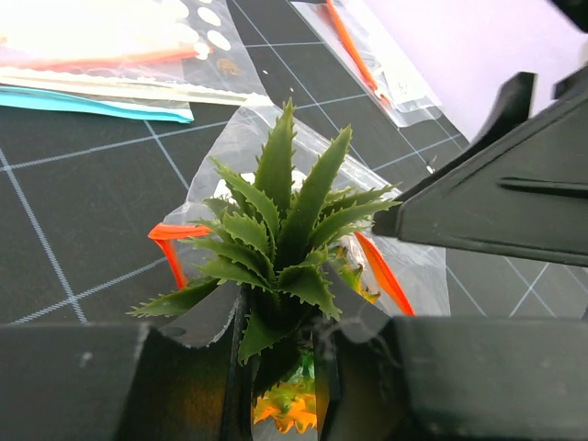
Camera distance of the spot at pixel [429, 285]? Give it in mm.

approximately 359 millimeters

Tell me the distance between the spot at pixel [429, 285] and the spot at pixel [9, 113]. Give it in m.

approximately 0.388 meters

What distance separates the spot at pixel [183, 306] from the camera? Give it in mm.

approximately 107 millimeters

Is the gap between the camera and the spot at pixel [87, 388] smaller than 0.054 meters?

yes

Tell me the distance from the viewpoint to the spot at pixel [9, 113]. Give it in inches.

approximately 10.6 inches

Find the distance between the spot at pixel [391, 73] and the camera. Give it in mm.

approximately 541 millimeters

